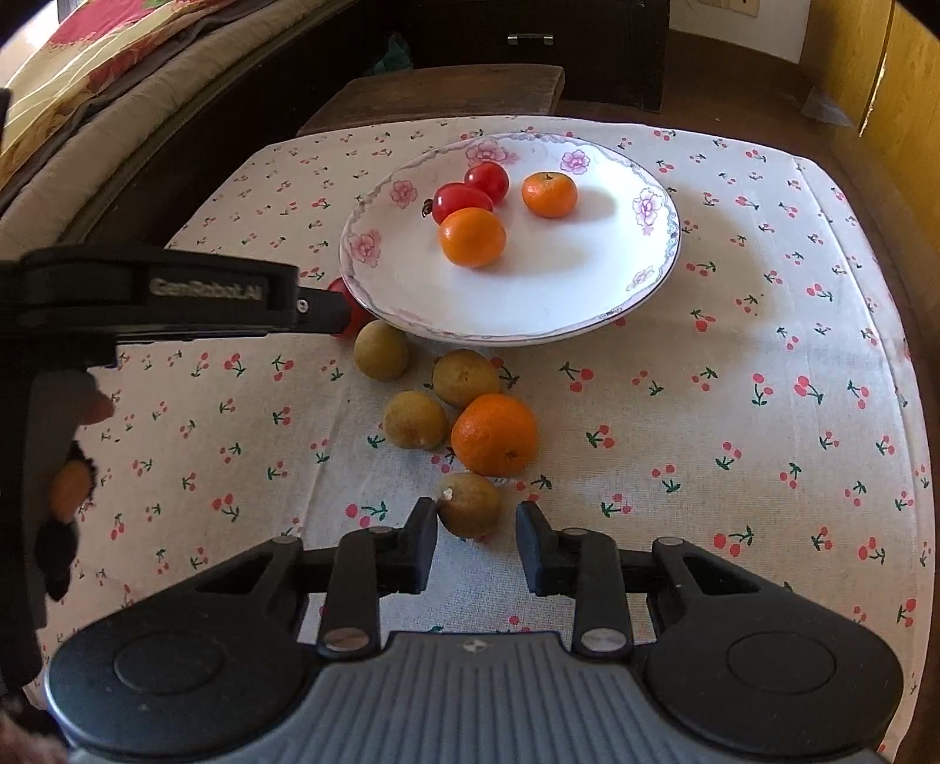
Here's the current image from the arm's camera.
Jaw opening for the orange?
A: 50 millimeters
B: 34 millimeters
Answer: B
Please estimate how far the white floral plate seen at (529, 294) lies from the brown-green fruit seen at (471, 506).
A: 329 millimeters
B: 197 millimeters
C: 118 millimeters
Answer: C
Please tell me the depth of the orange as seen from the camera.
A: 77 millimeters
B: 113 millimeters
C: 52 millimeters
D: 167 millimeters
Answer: D
